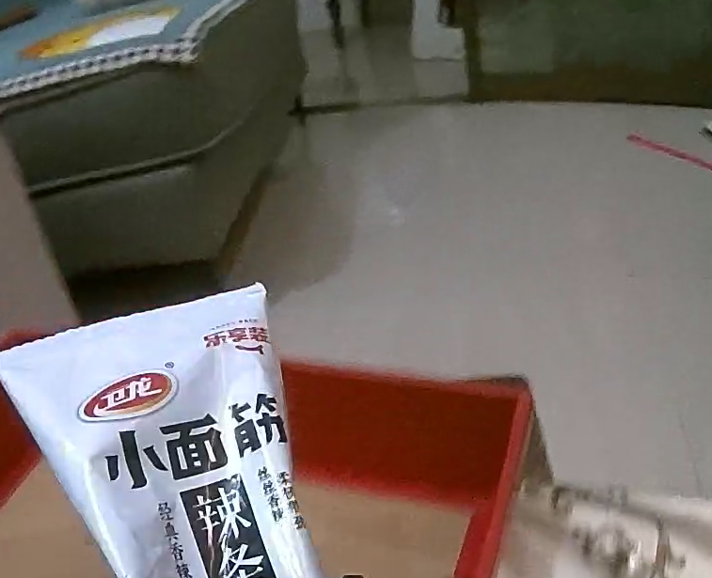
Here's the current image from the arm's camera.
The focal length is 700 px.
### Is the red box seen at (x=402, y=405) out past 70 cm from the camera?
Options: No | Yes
No

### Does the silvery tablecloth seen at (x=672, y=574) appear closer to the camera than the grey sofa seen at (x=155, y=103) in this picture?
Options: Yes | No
Yes

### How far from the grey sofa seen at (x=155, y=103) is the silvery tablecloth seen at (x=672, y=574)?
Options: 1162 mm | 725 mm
725 mm

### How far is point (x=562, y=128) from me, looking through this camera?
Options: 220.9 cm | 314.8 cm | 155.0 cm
155.0 cm

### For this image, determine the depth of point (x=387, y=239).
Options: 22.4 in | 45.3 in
45.3 in

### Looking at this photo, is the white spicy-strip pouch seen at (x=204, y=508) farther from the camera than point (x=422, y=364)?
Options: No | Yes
No

